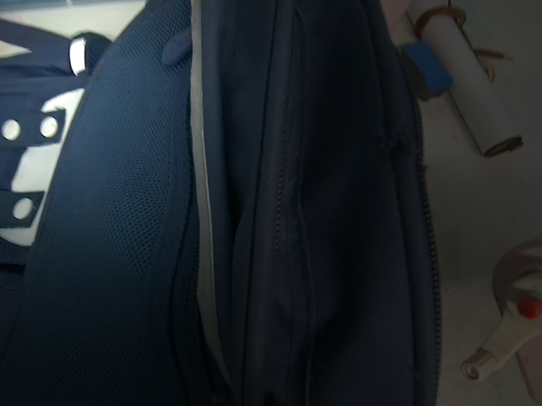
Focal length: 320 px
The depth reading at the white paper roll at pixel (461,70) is 41.4 centimeters.
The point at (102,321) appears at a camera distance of 12.2 centimeters.
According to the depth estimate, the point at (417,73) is 41.9 centimeters from the camera.
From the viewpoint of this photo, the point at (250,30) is 12.6 centimeters away.
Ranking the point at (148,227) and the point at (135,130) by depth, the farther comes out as the point at (135,130).
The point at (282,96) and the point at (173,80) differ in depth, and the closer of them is the point at (282,96).
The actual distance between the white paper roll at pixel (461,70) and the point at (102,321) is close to 45.5 centimeters.
